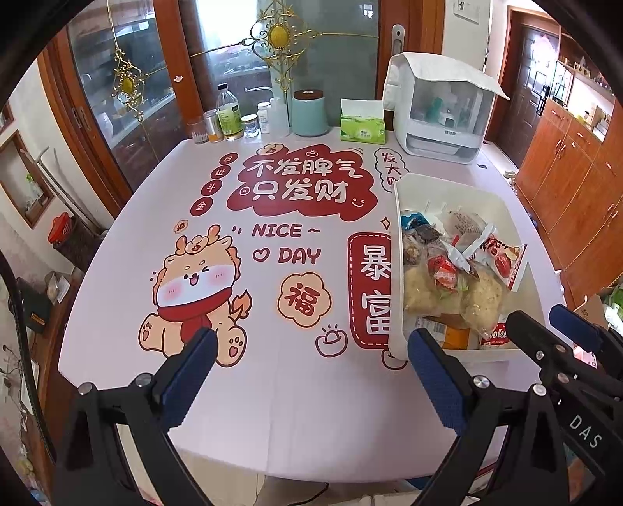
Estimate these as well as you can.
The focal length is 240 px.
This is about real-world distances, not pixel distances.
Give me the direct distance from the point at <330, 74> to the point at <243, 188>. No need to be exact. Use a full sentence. The point at <330, 74> and the point at <243, 188> sit about 46 centimeters from each other.
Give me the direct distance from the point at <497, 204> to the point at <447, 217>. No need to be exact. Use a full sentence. The point at <497, 204> and the point at <447, 217> sit about 12 centimeters from each other.
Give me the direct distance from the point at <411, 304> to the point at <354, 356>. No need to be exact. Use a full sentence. The point at <411, 304> and the point at <354, 356> sit about 10 centimeters from each other.
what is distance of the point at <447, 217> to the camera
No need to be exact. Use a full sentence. The point at <447, 217> has a depth from the camera of 40 centimeters.
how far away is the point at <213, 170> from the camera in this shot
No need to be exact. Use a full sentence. The point at <213, 170> lies at roughly 57 centimeters from the camera.
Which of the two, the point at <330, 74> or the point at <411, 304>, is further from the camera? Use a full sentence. Comparing how far the point at <330, 74> and the point at <411, 304> are from the camera, the farther is the point at <330, 74>.
